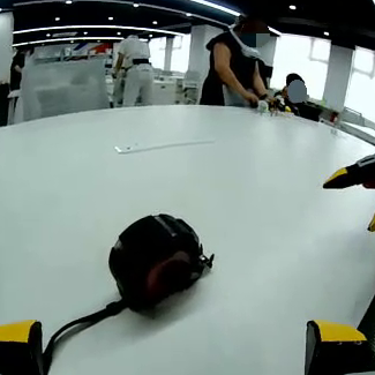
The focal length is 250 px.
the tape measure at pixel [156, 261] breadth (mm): 82
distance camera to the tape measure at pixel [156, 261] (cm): 19.3
